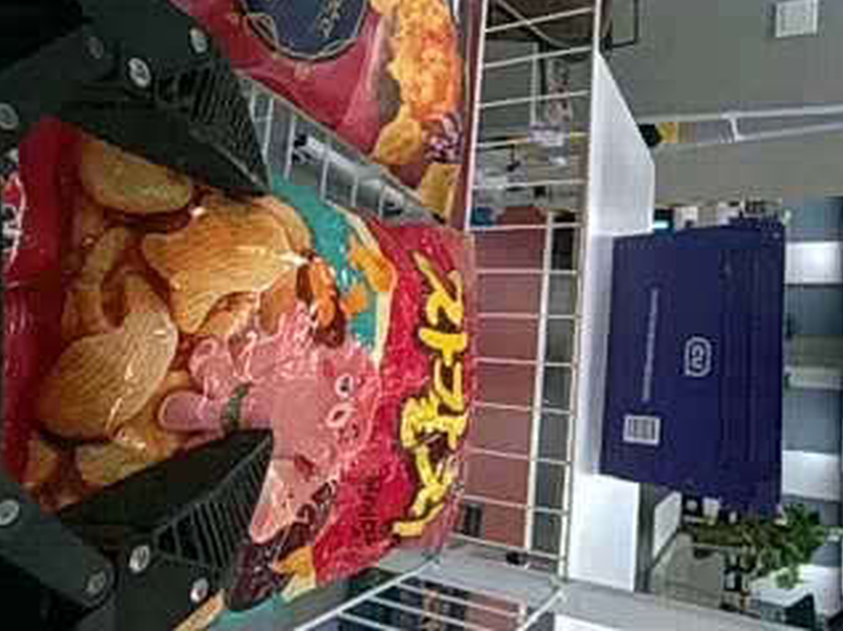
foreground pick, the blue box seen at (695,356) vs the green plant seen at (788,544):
blue box
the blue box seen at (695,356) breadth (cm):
31.3
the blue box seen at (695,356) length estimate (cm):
49.9
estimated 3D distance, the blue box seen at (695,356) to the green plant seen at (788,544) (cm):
686.4
